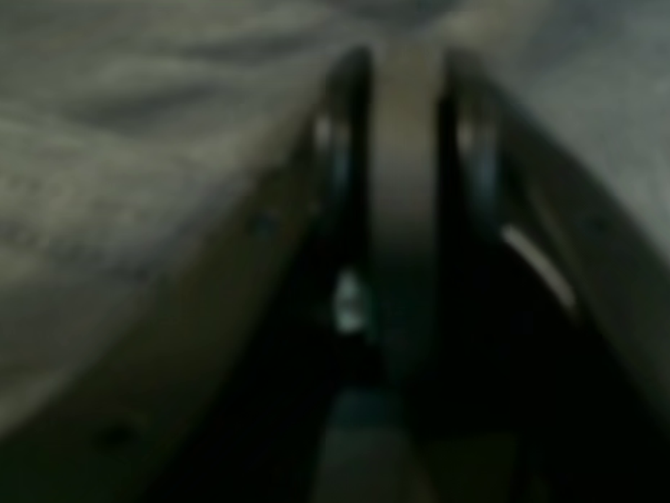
From the viewpoint of this shot, is the spot at pixel column 641, row 72 under 8 inches away? Answer in JSON.
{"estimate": true}
What depth does the camera see the spot at pixel column 201, row 110 at in inches? A rough figure will do. Answer in JSON.
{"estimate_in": 5}
How much further away from here is the spot at pixel column 657, row 107 than the spot at pixel column 639, row 261 in inches? A rough figure will do. Answer in JSON.
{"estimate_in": 2}
Looking at this photo, what's the depth of the spot at pixel column 303, row 69 in inches? A rough figure will do. Answer in JSON.
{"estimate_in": 5}
How far apart are the spot at pixel column 641, row 72 and the spot at pixel column 81, row 65 in real space, point to point in inches? A rough figure will do. Answer in JSON.
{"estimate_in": 4}
